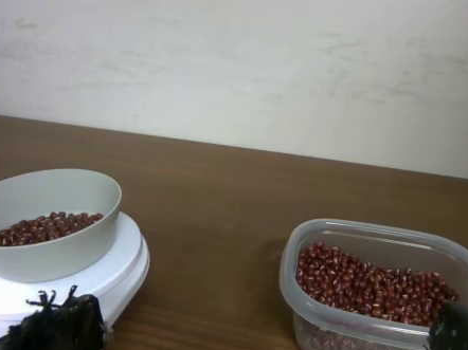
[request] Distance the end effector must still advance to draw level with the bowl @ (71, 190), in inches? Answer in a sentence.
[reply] The approach-axis offset between the TCP and the bowl @ (71, 190) is 9.1 inches.
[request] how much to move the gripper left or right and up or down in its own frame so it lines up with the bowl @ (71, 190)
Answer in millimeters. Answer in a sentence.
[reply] In the gripper frame, pointing the fingers straight at the bowl @ (71, 190) calls for a shift of 198 millimeters to the left and 68 millimeters down.
